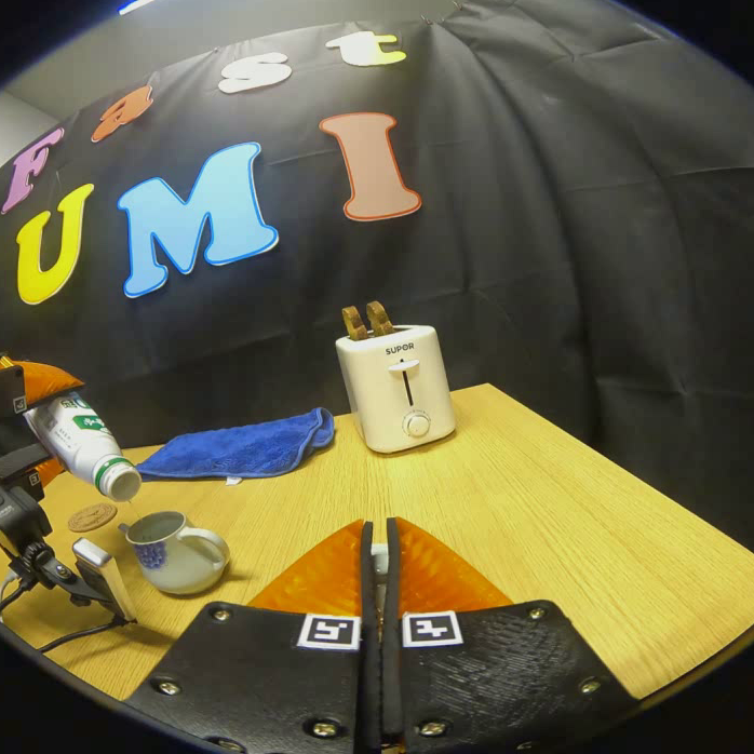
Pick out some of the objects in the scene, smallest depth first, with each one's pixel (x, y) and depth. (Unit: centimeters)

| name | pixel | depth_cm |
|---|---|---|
| white mug | [175, 556] | 18.7 |
| white toaster | [398, 389] | 41.2 |
| blue towel | [277, 447] | 46.6 |
| blue letter M | [223, 194] | 57.5 |

